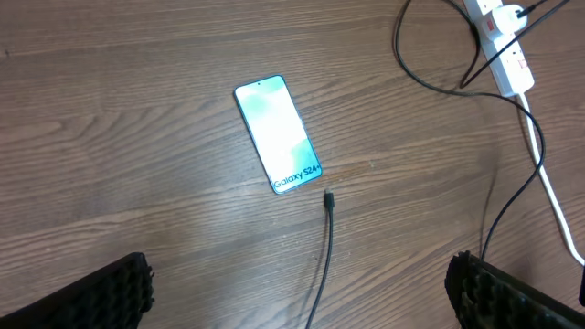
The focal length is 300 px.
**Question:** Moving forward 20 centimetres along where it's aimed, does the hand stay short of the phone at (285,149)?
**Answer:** Yes

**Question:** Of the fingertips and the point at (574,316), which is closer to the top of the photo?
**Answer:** The fingertips

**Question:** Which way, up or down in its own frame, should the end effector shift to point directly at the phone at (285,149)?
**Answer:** down

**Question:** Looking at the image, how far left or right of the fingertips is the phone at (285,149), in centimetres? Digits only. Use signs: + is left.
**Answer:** +1.1

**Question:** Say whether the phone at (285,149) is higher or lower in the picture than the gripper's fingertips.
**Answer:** Higher

